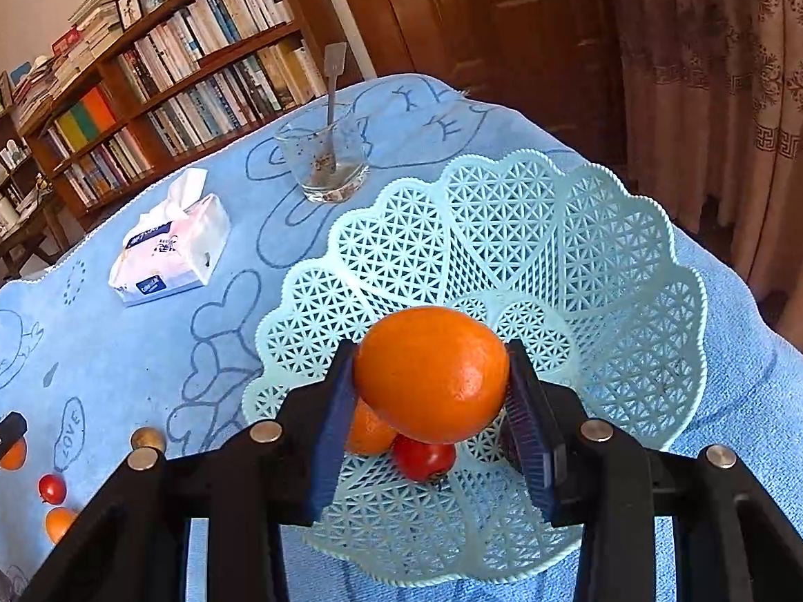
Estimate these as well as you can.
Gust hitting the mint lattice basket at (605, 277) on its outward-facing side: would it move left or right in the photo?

left

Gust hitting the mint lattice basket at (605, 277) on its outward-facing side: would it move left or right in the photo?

left

